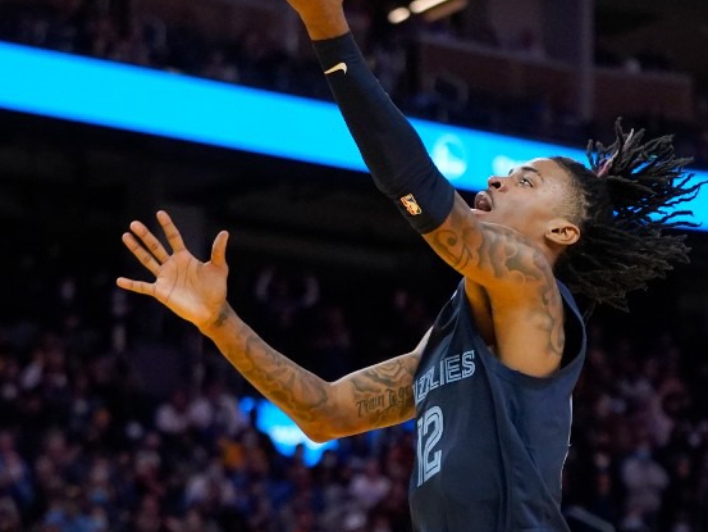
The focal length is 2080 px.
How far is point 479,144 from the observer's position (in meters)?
22.5

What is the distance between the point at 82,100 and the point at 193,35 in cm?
182

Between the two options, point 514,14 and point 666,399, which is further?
point 514,14

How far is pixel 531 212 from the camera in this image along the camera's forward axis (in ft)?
15.6

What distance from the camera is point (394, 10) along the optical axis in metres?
27.9

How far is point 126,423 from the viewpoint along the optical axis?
61.0 ft

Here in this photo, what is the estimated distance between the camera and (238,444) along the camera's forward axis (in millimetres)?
18519

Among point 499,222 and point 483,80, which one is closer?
point 499,222

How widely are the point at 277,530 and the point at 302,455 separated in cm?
188

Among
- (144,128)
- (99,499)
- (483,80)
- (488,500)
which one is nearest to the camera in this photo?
(488,500)

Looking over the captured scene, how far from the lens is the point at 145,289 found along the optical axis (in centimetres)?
480

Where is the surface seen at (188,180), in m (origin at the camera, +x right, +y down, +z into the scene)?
(-1.88, -0.98, 23.66)

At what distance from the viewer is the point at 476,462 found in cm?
444

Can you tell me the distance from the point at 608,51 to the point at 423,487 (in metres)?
23.2

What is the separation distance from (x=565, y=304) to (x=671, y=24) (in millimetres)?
25693

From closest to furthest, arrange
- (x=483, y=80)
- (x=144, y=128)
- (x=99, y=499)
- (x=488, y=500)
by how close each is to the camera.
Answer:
1. (x=488, y=500)
2. (x=99, y=499)
3. (x=144, y=128)
4. (x=483, y=80)

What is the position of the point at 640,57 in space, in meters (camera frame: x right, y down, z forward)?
(3.76, -2.74, 27.43)

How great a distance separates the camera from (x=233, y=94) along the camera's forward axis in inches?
836

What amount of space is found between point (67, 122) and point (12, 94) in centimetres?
68

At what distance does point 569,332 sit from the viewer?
460 centimetres

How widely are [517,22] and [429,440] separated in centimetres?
2280

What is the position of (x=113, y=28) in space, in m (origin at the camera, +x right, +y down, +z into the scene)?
(-2.43, -2.39, 20.97)

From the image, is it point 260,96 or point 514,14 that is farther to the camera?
point 514,14
